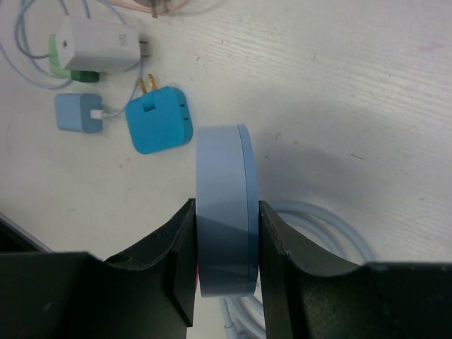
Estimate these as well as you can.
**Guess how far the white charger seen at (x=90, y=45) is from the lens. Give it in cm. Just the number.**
22.0

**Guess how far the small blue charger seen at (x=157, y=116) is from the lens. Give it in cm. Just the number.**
25.8

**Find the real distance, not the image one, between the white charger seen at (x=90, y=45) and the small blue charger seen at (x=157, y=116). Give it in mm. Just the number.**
77

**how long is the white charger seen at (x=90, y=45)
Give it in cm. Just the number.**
7.3

